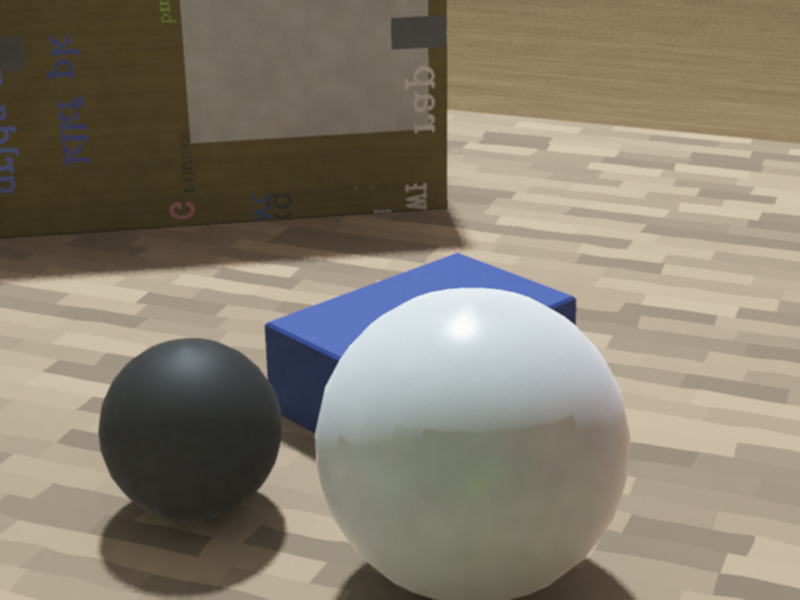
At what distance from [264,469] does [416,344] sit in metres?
0.067

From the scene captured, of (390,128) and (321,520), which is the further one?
(390,128)

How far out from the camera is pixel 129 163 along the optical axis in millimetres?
525

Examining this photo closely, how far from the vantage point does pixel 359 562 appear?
34.0cm

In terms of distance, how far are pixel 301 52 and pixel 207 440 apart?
0.717 ft

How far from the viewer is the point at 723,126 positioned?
10.444ft

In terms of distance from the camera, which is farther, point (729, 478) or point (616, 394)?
point (729, 478)

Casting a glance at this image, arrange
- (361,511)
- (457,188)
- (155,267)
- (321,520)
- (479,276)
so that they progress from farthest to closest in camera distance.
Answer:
(457,188) → (155,267) → (479,276) → (321,520) → (361,511)

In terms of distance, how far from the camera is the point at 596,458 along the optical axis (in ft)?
0.975

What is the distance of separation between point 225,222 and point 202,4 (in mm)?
79

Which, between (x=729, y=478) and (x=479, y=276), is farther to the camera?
(x=479, y=276)

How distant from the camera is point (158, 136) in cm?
52.3

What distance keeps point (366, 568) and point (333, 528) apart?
0.019m

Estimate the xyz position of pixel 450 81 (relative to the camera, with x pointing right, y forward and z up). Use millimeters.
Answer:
(119, 3542, 514)

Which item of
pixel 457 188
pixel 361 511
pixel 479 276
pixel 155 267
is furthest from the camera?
pixel 457 188

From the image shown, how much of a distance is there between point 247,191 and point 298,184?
0.018 meters

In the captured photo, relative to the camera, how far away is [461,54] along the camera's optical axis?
12.374 feet

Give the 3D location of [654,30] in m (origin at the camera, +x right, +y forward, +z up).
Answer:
(0.672, 3.970, 0.711)

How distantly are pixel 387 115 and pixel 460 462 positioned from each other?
26.3 cm

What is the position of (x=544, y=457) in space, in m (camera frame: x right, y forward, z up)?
(0.028, 0.290, -0.030)

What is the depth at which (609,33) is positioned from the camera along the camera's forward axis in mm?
3947

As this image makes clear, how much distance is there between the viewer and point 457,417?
0.289 metres

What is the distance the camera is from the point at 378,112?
53.1 centimetres
